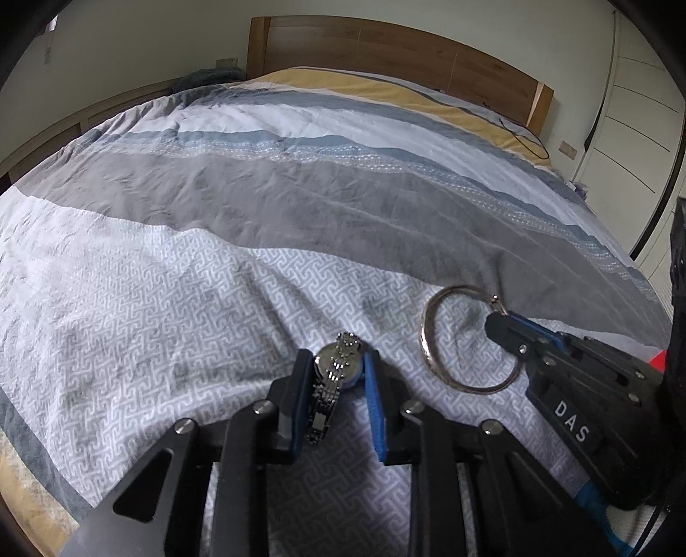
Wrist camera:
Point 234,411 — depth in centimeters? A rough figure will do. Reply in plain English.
About 9 cm from the camera.
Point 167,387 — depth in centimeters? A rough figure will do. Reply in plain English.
About 9 cm from the camera.
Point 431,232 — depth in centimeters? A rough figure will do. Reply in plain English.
About 20 cm from the camera.
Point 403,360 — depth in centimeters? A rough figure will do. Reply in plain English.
About 12 cm from the camera.
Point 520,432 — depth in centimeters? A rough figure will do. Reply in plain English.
About 10 cm from the camera.
